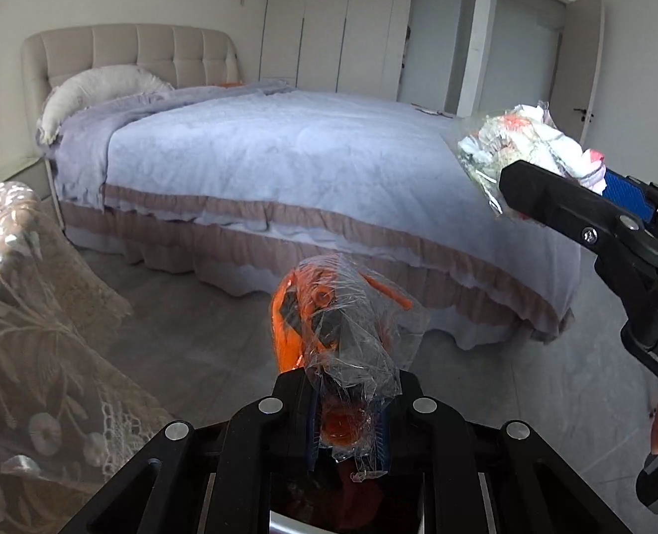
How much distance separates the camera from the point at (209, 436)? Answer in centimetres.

Approximately 7.1 centimeters.

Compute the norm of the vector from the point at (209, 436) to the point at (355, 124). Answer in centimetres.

Straight line: 77.0 centimeters.

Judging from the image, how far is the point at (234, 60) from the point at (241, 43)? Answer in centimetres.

Roughly 40.6 centimeters in a straight line.

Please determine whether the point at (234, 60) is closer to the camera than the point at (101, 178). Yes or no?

No.

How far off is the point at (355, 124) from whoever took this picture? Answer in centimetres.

It's 71.7 centimeters away.

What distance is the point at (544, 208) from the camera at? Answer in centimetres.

8.0 centimeters, roughly.

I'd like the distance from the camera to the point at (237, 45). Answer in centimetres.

It's 223.8 centimeters away.

